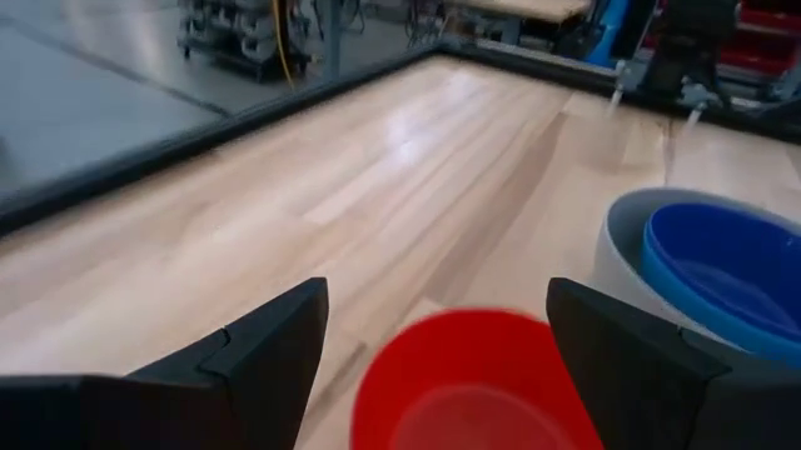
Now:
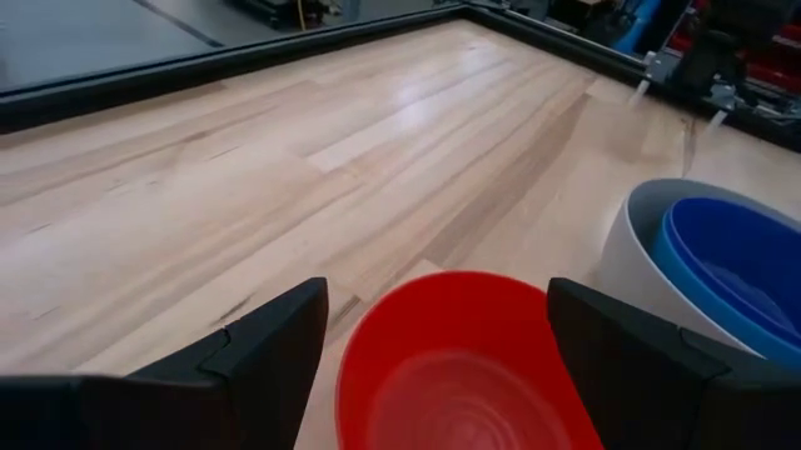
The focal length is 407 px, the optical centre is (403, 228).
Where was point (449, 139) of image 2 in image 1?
[436, 176]
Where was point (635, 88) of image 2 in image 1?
[609, 99]
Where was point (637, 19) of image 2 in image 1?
[607, 27]
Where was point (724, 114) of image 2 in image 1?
[698, 113]
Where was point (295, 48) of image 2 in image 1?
[282, 109]
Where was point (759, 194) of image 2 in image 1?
[742, 186]
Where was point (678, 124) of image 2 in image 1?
[656, 128]
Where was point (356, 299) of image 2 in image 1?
[362, 345]
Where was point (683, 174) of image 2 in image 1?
[666, 178]
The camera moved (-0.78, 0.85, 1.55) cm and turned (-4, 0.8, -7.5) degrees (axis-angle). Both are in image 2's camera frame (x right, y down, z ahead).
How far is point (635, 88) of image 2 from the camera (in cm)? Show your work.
Same point in image 1: (609, 99)
Lens distortion: small
With the camera's turn undone = (609, 99) rotated by (4, -0.8, 7.5) degrees = (624, 97)
Disparity in x = 624 - 635 = -11 px
Pixels from centre = 624 - 403 = 221 px
Depth = (focal length * move right - pixels from centre * move ahead) / disparity = (407 * (-0.78) - 221 * 1.55) / (-11) = (-317.46 - 342.55) / (-11) = -660.01 / (-11) = 60.0 cm
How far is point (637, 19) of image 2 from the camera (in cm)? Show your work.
Same point in image 1: (607, 27)
Lens distortion: small
With the camera's turn undone = (607, 27) rotated by (4, -0.8, 7.5) degrees = (634, 21)
Disparity in x = 634 - 637 = -3 px, too small to triangulate
Depth: about 256.5 cm
